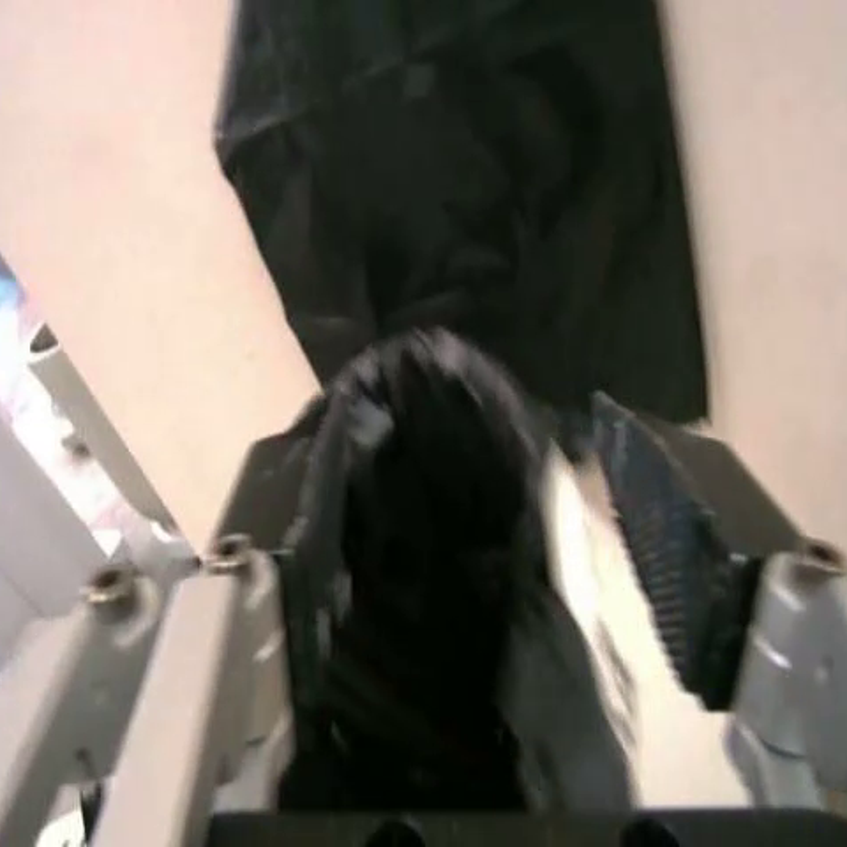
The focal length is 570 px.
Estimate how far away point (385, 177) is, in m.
0.389
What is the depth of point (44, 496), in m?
1.220
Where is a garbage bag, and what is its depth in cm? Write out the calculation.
Position in the image: (456, 166)
Edge pixels: (246, 210), (683, 210)
Span in the image = 683 - 246 = 437 px
True span ~ 30.7 cm
Depth = focal length * true span / span in the image = 570 * 30.7 / 437 = 40.0 cm
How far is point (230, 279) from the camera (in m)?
0.542
